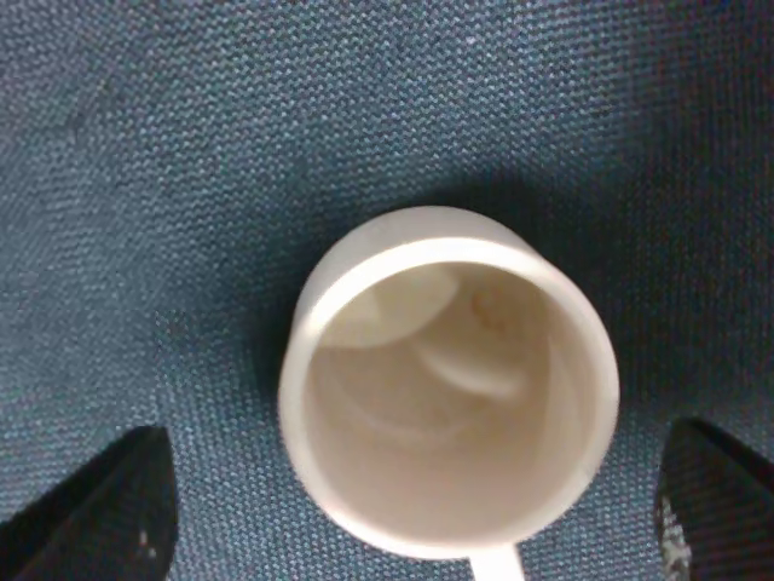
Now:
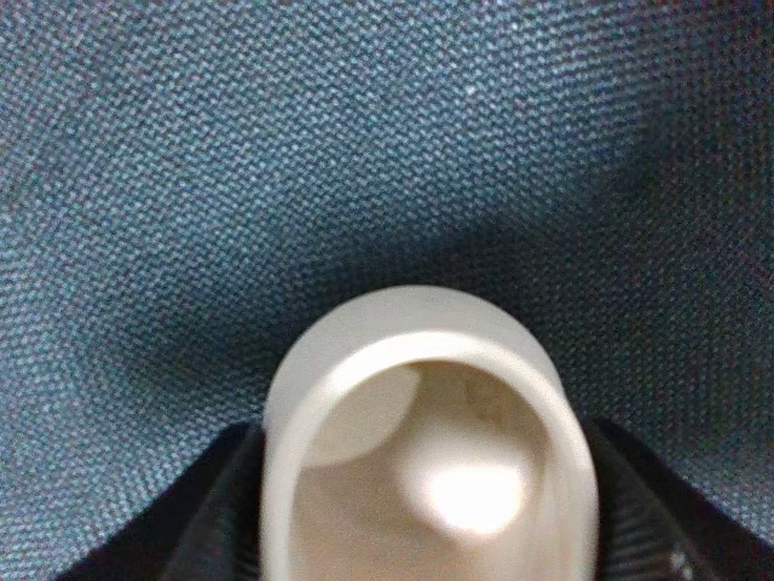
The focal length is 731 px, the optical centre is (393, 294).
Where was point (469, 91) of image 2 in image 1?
[470, 46]
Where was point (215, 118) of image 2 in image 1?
[255, 59]
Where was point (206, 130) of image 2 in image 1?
[247, 69]
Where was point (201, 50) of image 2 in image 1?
[247, 1]
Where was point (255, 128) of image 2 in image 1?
[289, 71]
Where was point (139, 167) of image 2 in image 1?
[188, 100]
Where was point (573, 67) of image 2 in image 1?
[557, 29]
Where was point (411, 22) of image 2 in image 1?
out of view
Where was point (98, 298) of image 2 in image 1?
[145, 215]
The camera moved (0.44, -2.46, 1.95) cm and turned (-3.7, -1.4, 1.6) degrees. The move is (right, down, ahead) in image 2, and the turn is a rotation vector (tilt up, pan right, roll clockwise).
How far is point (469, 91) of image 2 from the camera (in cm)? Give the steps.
Same point in image 1: (470, 46)
Lens distortion: small
Corrected for the turn = (470, 46) rotated by (3.7, 1.4, -1.6) degrees = (482, -11)
Shift in y = -11 - 91 = -102 px
Pixels from centre = -11 - 294 = -305 px
Depth = (focal length * move down - pixels from centre * move ahead) / shift = (731 * (-2.46) - (-305) * 1.95) / (-102) = (-1798.26 - (-594.75)) / (-102) = -1203.51 / (-102) = 11.8 cm
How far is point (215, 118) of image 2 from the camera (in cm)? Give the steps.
Same point in image 1: (255, 59)
Lens distortion: small
Corrected for the turn = (255, 59) rotated by (3.7, 1.4, -1.6) degrees = (263, 11)
Shift in y = 11 - 118 = -107 px
Pixels from centre = 11 - 294 = -283 px
Depth = (focal length * move down - pixels from centre * move ahead) / shift = (731 * (-2.46) - (-283) * 1.95) / (-107) = (-1798.26 - (-551.85)) / (-107) = -1246.41 / (-107) = 11.6 cm
